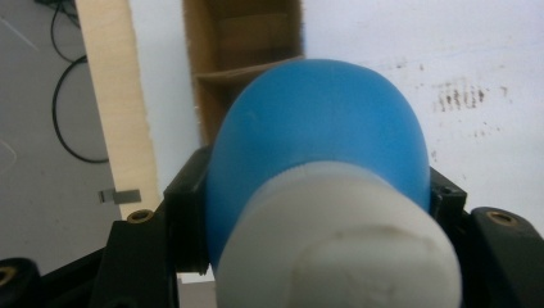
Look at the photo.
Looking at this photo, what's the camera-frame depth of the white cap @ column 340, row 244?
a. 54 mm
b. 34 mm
a.
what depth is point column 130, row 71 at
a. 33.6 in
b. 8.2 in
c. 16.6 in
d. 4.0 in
c.
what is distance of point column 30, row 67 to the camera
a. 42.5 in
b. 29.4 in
a.
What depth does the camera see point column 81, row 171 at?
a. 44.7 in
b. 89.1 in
a.
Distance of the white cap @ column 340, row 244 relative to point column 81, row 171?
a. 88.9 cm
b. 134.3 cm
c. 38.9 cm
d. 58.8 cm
b.
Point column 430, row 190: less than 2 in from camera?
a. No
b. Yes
a.
